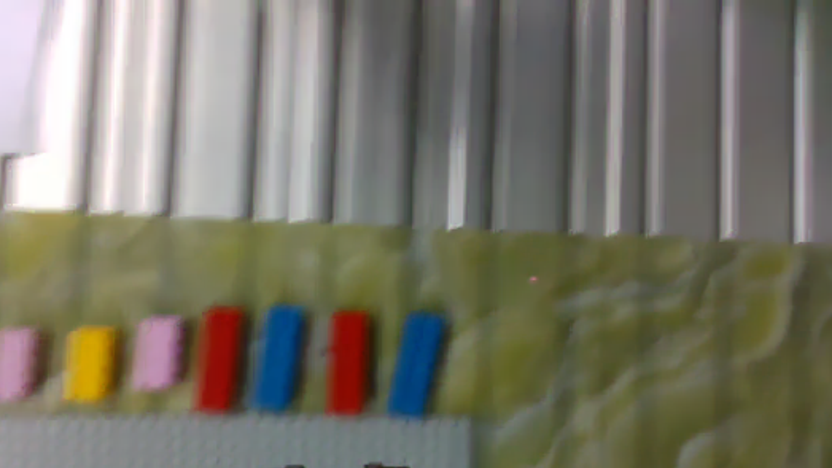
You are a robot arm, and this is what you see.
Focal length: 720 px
the yellow brick camera distance - 31.7 cm
the yellow brick physical width - 2.1 cm
the yellow brick overall length - 3.3 cm
